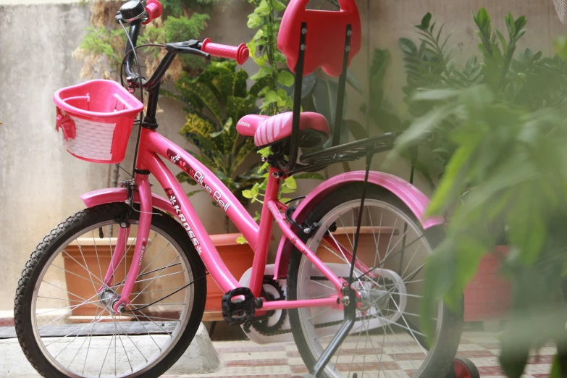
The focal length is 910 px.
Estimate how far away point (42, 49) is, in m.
3.811
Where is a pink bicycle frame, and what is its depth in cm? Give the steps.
Location: (198, 230)
Opposite edges: (135, 180), (339, 293)
Size in the image = √((339 - 135)² + (293 - 180)²) = 233 px
Physical size ≈ 61.0 cm
Depth = focal length × physical size / size in the image = 910 × 61.0 / 233 = 238.2 cm
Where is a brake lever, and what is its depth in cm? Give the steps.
Location: (187, 48)
Opposite edges: (165, 45), (210, 54)
Size in the image = √((210 - 165)² + (54 - 45)²) = 46 px
Physical size ≈ 11.9 cm
Depth = focal length × physical size / size in the image = 910 × 11.9 / 46 = 235.4 cm
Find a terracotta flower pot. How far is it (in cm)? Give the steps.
Location: (93, 267)
Opposite edges: (72, 313), (107, 238)
Size in the image = √((107 - 72)² + (313 - 238)²) = 83 px
Physical size ≈ 30.6 cm
Depth = focal length × physical size / size in the image = 910 × 30.6 / 83 = 335.5 cm
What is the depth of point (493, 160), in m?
1.013
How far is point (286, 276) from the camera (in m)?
2.294
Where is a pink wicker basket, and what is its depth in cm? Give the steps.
Location: (96, 119)
Opposite edges: (79, 84), (116, 163)
Size in the image = √((116 - 79)² + (163 - 84)²) = 87 px
Physical size ≈ 21.8 cm
Depth = focal length × physical size / size in the image = 910 × 21.8 / 87 = 228.0 cm
